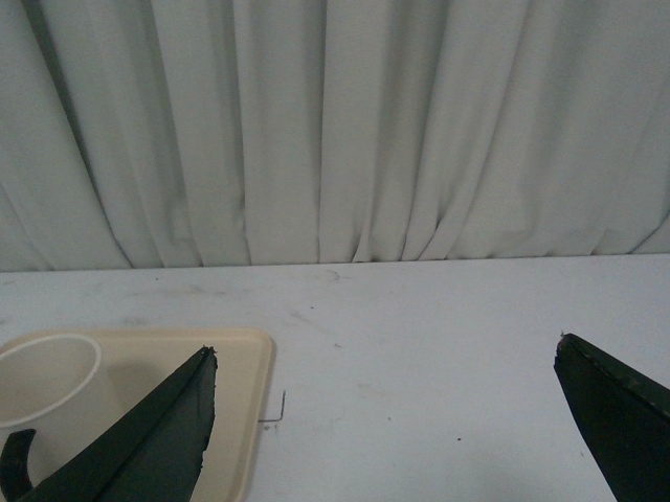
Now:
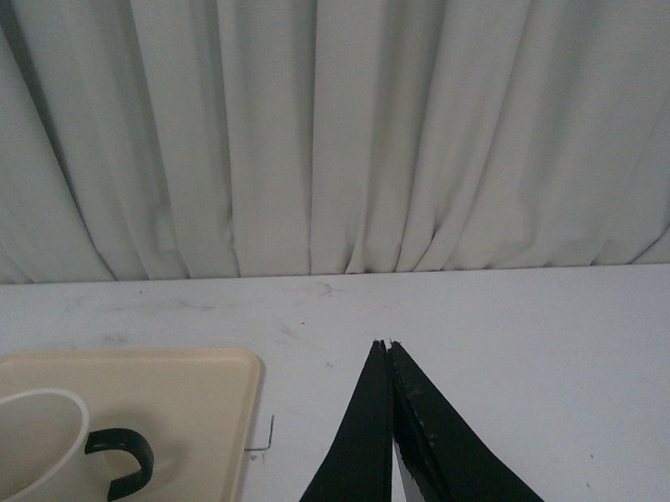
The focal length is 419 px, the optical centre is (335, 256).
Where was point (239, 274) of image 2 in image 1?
[250, 262]
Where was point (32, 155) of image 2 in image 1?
[57, 146]
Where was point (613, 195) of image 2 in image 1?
[612, 185]
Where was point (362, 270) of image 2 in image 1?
[369, 259]
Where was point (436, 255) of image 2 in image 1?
[440, 245]
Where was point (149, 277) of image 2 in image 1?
[164, 265]
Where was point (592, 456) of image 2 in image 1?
hidden
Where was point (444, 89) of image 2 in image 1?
[447, 83]
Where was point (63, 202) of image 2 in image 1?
[84, 191]
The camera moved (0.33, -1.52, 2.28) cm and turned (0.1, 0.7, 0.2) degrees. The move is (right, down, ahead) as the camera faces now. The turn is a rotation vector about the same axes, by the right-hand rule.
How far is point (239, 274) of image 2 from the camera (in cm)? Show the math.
Same point in image 1: (250, 262)
Lens distortion: small
Corrected for the turn = (250, 262) rotated by (-0.1, -0.7, -0.2) degrees = (245, 263)
Parallax in y = 263 - 274 = -11 px
Pixels from centre = 263 - 256 = 7 px
Depth = (focal length * move down - pixels from centre * move ahead) / parallax = (419 * (-1.52) - 7 * 2.28) / (-11) = (-636.88 - 15.96) / (-11) = -652.84 / (-11) = 59.3 cm
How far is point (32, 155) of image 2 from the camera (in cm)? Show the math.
Same point in image 1: (57, 146)
Lens distortion: small
Corrected for the turn = (57, 146) rotated by (-0.1, -0.7, -0.2) degrees = (49, 147)
Parallax in x = 49 - 32 = 17 px
Pixels from centre = 49 - 335 = -286 px
Depth = (focal length * move right - pixels from centre * move ahead) / parallax = (419 * 0.33 - (-286) * 2.28) / 17 = (138.27 - (-652.08)) / 17 = 790.35 / 17 = 46.5 cm
